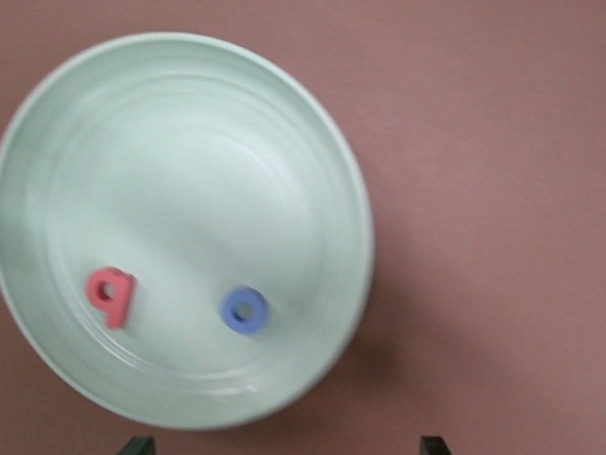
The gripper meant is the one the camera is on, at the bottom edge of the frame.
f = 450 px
### Along the approach vector, what's the offset from the TCP to the pale green plate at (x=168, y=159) (mm)? Leave out the unit.
81

### What is the up/down distance the TCP must travel in the tool frame to align with the pale green plate (mm)?
118 up

### Left of the end effector or right of it, where's the pale green plate?
left

